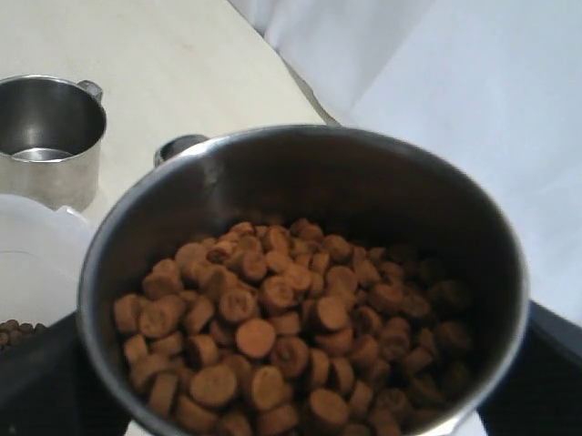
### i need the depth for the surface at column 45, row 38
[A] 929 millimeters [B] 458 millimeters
[B] 458 millimeters

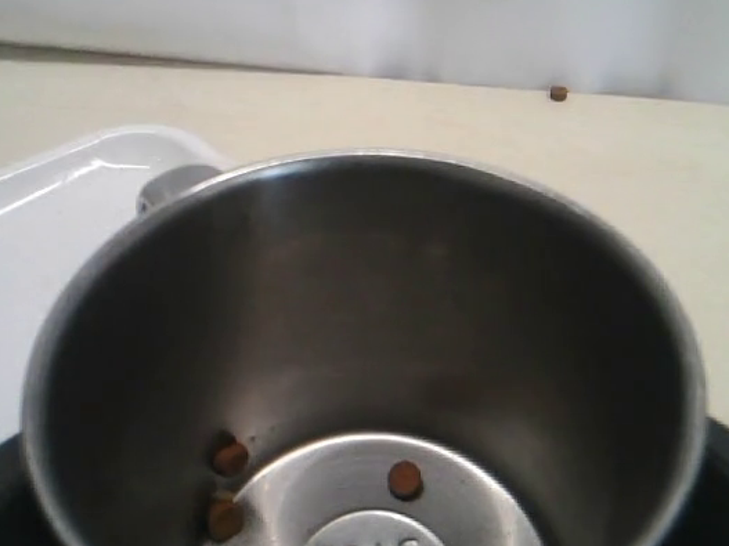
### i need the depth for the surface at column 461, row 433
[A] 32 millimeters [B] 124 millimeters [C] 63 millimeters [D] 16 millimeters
[B] 124 millimeters

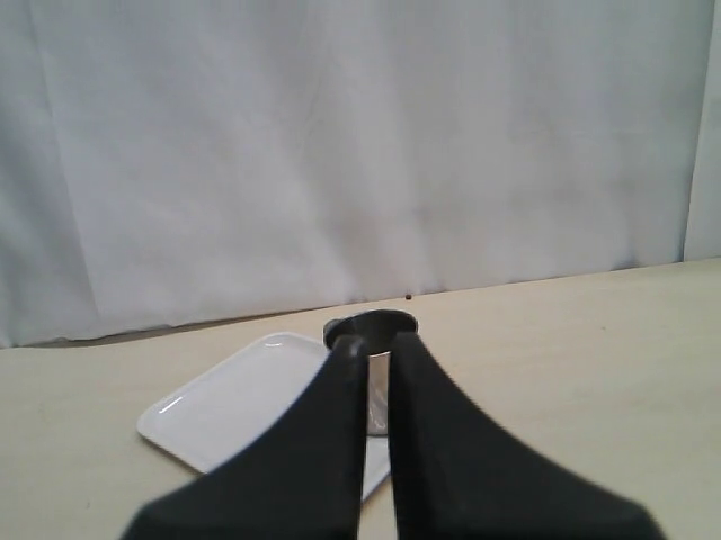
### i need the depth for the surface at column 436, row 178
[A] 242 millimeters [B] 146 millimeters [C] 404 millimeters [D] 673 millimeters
[D] 673 millimeters

